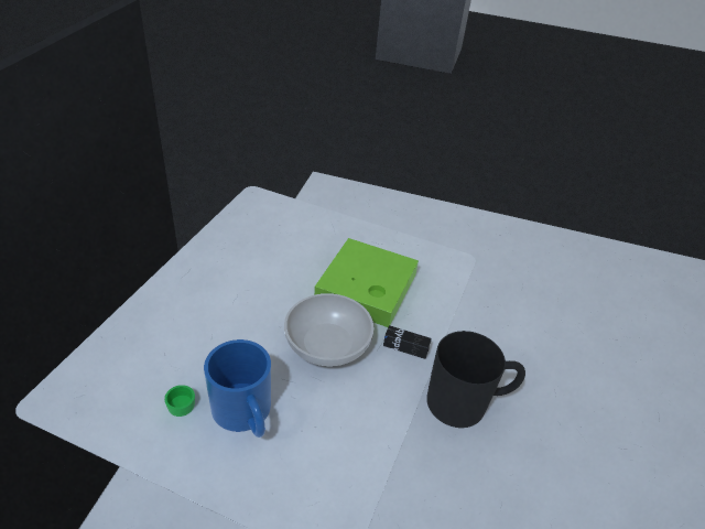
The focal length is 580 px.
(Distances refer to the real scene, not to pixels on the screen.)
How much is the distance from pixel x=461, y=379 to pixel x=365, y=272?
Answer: roughly 20.9 cm
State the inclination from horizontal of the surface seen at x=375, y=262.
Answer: roughly 0 deg
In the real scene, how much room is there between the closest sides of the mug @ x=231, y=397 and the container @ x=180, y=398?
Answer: roughly 1.8 cm
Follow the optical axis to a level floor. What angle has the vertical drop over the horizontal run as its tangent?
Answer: roughly 41 deg
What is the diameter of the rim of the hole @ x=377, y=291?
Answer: roughly 2.5 cm
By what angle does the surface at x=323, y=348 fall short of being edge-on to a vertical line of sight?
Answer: roughly 90 deg
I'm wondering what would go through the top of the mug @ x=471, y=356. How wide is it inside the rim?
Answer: roughly 7.7 cm
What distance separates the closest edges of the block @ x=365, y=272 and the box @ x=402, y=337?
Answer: roughly 1.6 cm
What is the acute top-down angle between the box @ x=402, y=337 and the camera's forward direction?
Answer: roughly 75 deg
